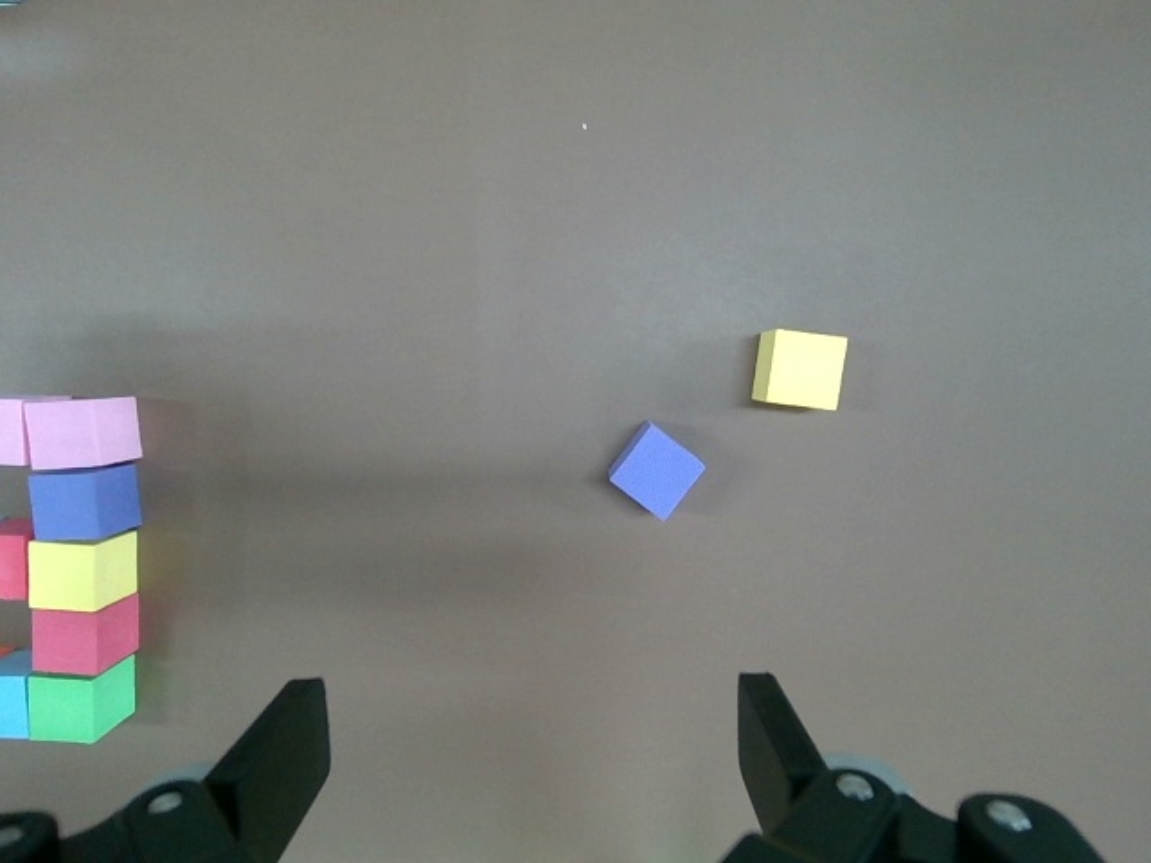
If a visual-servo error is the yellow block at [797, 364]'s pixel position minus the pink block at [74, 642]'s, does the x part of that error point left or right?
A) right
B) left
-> A
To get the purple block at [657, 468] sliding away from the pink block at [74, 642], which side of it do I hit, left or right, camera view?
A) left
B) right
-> A
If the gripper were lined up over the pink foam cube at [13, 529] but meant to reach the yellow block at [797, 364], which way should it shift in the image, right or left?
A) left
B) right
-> B
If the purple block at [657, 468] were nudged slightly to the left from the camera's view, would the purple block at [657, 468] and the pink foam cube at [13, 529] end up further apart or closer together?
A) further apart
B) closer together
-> B
